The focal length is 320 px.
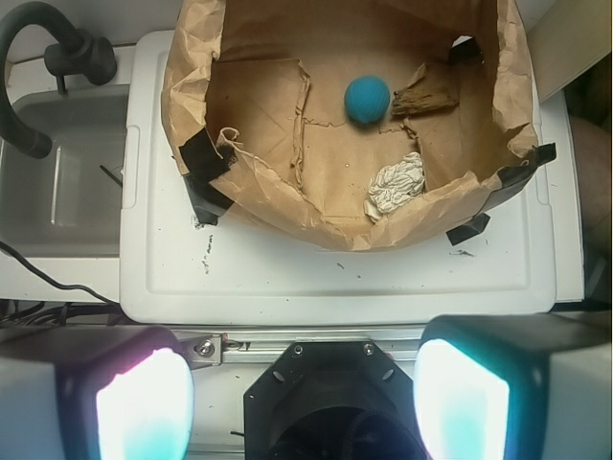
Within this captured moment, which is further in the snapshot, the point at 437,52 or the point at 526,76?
the point at 437,52

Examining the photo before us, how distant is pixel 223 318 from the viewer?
0.281 metres

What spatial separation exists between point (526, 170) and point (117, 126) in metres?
0.343

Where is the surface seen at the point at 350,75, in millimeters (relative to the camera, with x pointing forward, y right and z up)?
(299, 57, 154)

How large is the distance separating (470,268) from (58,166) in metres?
0.409

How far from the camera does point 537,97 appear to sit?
0.296 metres

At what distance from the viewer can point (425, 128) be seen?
0.292 metres

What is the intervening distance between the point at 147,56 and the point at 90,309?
254 mm

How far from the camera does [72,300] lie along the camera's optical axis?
0.946 ft

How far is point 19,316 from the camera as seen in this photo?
289 millimetres

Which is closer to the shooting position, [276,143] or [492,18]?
[492,18]

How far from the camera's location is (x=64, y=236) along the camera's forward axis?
295 mm

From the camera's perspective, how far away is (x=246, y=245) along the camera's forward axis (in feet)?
0.942

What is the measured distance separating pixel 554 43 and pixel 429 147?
160 mm

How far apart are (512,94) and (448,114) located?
102 mm

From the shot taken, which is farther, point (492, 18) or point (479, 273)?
point (479, 273)

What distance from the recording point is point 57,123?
1.002ft

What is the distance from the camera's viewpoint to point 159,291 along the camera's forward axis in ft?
0.934

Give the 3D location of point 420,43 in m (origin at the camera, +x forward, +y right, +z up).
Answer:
(0.291, 0.124, 0.183)

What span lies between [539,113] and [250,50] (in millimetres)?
294

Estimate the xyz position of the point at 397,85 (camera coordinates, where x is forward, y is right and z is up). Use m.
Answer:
(0.298, 0.103, 0.143)
